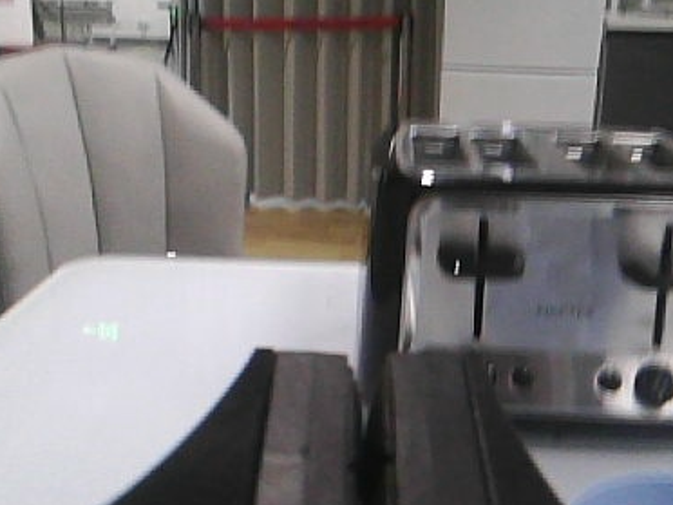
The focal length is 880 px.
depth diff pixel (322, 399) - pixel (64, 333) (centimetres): -64.4
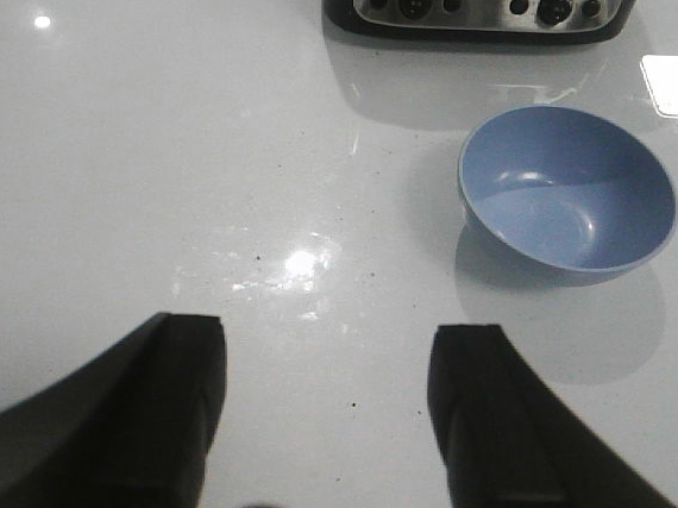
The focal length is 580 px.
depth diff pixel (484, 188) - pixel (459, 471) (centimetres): 32.7
